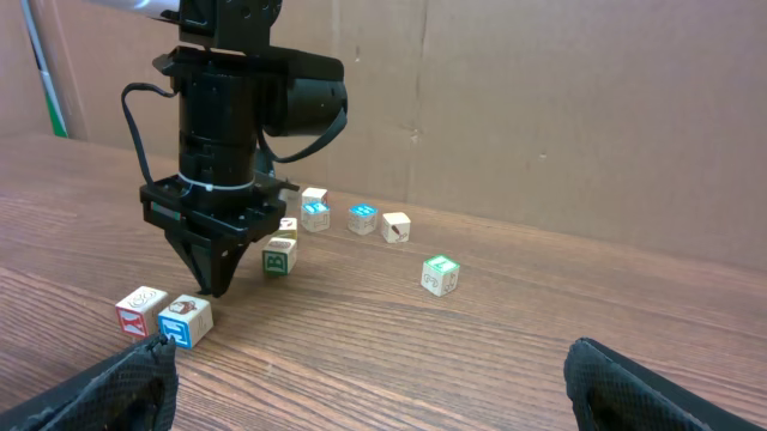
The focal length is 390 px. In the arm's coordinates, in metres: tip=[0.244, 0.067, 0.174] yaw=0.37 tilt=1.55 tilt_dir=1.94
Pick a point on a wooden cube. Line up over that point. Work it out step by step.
Wooden cube: pixel (139, 309)
Where the gripper would land: below the image
Offset right in the image ≈ -0.197 m
Offset up in the image ≈ 0.190 m
Image right, in the arm's axes = (cos(yaw), sin(yaw)) = (cos(0.37), sin(0.37)) = (0.932, 0.362)
Image up, in the arm's axes = (-sin(yaw), cos(yaw)) = (-0.362, 0.932)
Move = offset right × image right + offset up × image up = -0.197 × (0.932, 0.362) + 0.190 × (-0.362, 0.932) = (-0.252, 0.106) m
Goal = tip + move = (0.244, 0.067) + (-0.252, 0.106) = (-0.008, 0.173) m
Distance to move = √((-0.252)² + 0.106²) = 0.273 m
Lined up to begin with (within 0.02 m)? 0.273 ≥ 0.02, so no
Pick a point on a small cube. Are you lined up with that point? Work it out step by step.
Small cube: pixel (187, 315)
Where the gripper would land: below the image
Offset right in the image ≈ -0.155 m
Offset up in the image ≈ 0.188 m
Image right, in the arm's axes = (cos(yaw), sin(yaw)) = (cos(0.37), sin(0.37)) = (0.932, 0.362)
Image up, in the arm's axes = (-sin(yaw), cos(yaw)) = (-0.362, 0.932)
Move = offset right × image right + offset up × image up = -0.155 × (0.932, 0.362) + 0.188 × (-0.362, 0.932) = (-0.213, 0.119) m
Goal = tip + move = (0.244, 0.067) + (-0.213, 0.119) = (0.031, 0.186) m
Distance to move = √((-0.213)² + 0.119²) = 0.244 m
Lined up (within 0.02 m)? 0.244 ≥ 0.02, so no
